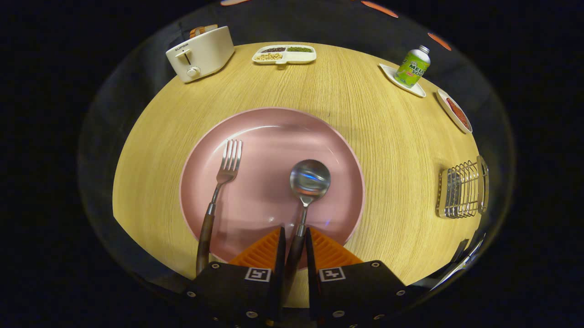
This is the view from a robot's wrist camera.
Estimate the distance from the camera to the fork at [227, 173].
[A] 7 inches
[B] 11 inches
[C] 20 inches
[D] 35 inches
A
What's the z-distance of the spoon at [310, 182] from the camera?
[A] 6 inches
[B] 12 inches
A
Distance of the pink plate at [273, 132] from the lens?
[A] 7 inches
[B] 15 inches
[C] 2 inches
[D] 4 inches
A
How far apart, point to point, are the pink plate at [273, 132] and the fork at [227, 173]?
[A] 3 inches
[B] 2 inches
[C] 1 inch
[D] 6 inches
A
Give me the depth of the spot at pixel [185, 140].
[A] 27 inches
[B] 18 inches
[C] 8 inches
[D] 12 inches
C
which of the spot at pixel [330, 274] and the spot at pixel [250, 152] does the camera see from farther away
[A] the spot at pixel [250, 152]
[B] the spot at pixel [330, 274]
A
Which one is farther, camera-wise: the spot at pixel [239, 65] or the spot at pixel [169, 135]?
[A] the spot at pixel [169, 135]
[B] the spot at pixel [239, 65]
B
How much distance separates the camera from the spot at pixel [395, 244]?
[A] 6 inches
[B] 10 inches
A
